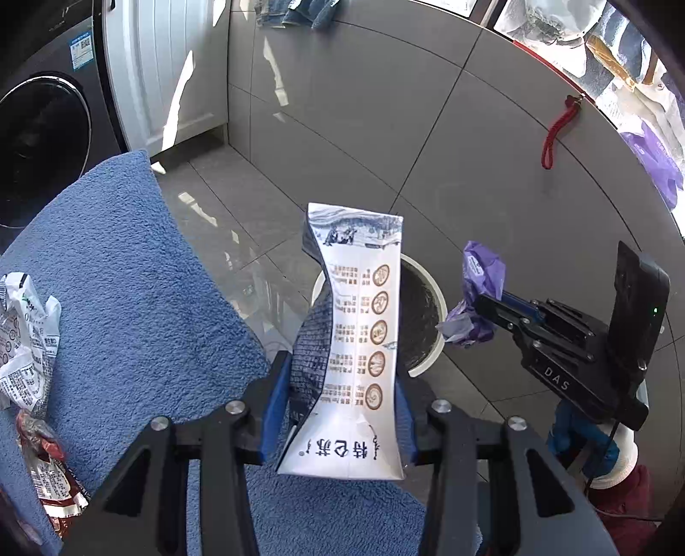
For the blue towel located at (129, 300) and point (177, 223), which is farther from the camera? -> point (177, 223)
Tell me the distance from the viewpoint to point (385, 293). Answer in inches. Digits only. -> 4
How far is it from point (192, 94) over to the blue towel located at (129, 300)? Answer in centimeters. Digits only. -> 88
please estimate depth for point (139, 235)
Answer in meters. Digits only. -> 0.18
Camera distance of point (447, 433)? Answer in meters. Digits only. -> 0.07
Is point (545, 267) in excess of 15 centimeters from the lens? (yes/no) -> yes
